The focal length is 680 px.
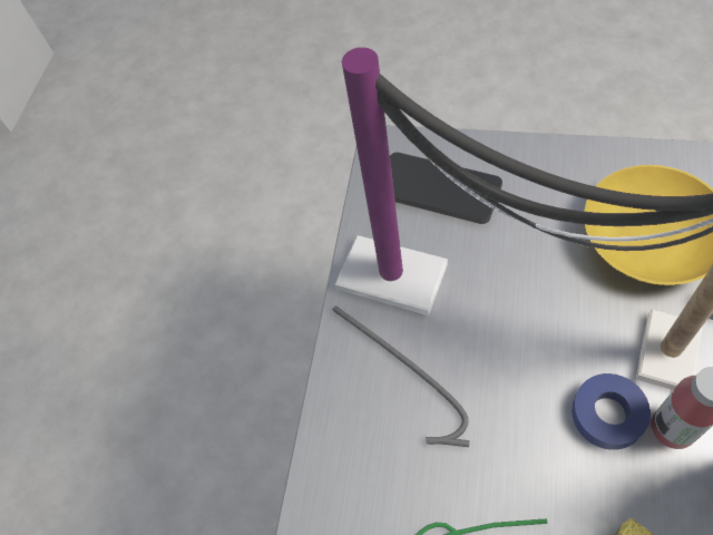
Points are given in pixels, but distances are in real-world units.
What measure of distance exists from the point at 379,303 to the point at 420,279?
0.052 m

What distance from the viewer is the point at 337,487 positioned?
64.3cm

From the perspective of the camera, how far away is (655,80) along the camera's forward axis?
1.693 metres

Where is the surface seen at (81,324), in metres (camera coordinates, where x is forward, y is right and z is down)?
(1.529, -0.610, 0.128)

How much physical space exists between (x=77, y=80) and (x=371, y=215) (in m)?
1.602

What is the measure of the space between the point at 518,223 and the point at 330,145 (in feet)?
3.308

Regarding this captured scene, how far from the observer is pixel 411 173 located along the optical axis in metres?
0.811

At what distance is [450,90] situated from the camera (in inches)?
69.14

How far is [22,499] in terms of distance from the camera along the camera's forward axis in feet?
4.409

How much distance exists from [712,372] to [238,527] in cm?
97.2

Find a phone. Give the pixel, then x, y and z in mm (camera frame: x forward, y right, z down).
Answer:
[437,188], at (795, 96, -93)

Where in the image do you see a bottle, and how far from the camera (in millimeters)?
[693,407], 549 millimeters

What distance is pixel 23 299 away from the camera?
1582 mm

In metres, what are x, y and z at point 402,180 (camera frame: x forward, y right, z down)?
(0.807, 0.056, -0.105)

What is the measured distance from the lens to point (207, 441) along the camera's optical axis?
53.43 inches

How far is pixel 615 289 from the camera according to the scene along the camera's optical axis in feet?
2.334
